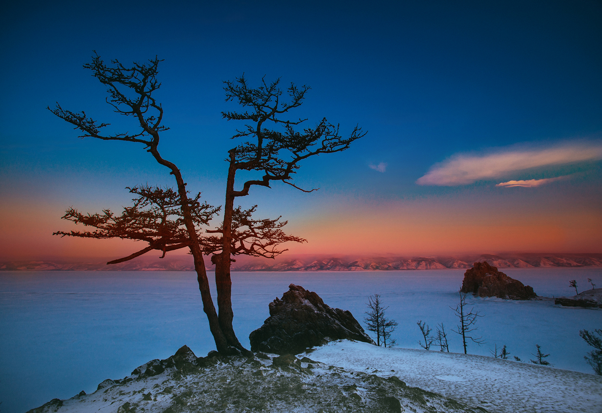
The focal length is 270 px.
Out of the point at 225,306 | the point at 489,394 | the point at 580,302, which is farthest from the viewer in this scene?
the point at 580,302

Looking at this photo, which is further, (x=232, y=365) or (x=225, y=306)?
(x=225, y=306)

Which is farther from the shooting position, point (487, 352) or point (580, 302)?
point (580, 302)

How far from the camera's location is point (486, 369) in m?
10.1

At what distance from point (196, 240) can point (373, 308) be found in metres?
28.7

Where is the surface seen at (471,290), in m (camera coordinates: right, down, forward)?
(46.02, 22.63, 73.06)

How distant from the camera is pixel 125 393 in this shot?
7.02 metres

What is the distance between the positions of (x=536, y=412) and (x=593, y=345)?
24.5 m

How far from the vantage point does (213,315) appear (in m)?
9.62

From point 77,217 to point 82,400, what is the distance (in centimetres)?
486

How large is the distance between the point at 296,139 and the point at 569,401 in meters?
11.0

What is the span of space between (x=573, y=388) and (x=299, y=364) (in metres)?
8.04

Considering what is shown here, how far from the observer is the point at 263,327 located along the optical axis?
17672 mm

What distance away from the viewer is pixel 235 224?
1120 centimetres

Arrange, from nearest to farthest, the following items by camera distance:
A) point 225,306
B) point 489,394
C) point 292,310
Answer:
1. point 489,394
2. point 225,306
3. point 292,310

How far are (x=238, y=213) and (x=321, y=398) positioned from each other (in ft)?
24.0

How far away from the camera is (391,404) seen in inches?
219

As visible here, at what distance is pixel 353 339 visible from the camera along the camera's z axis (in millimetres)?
17766

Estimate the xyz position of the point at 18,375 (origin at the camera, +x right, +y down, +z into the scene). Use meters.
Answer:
(-27.87, 16.68, 26.83)

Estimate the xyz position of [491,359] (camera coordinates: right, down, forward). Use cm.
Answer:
(825, 665, 1175)

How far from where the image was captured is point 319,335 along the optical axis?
56.5ft

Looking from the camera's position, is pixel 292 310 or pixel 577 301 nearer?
pixel 292 310

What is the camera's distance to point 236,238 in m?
11.0
